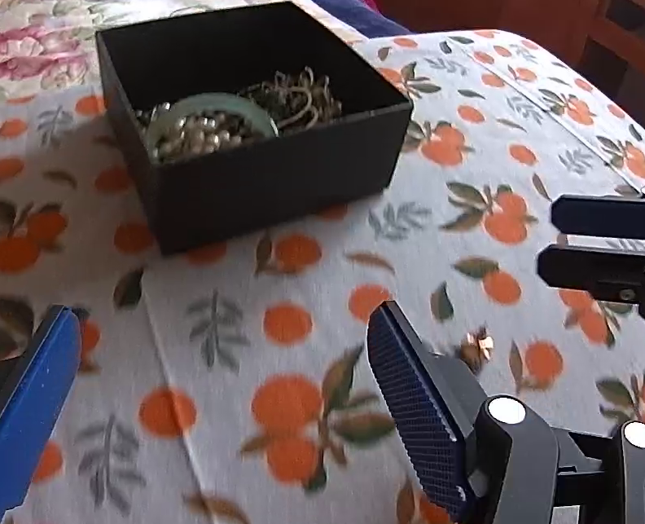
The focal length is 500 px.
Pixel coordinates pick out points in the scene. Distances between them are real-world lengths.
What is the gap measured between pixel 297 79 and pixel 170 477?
0.218m

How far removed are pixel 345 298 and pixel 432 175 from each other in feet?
0.347

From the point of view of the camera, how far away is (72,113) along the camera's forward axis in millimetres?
273

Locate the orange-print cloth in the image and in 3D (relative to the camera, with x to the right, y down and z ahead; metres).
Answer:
(195, 411), at (-0.046, 0.058, 0.179)

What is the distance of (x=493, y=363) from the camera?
21.3 cm

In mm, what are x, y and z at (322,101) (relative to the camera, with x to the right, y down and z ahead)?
(1, -85, 259)

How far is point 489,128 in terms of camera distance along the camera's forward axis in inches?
12.97

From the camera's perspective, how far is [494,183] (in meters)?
0.291

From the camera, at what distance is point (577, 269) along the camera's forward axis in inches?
6.90

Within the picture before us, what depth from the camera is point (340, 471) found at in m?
0.174

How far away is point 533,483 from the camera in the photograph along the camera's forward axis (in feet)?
0.218

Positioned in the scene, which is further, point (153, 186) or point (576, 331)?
point (576, 331)

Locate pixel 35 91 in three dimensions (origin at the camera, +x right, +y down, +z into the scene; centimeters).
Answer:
(-50.1, -29.2, 74.0)

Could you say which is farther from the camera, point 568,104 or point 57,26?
point 57,26

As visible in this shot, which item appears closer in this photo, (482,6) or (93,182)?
(93,182)

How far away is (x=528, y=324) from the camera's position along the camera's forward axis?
230mm

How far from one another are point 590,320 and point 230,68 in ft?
0.842

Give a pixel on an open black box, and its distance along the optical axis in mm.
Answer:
(260, 167), 204 mm

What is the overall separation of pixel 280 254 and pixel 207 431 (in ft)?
0.299

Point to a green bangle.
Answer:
(227, 105)
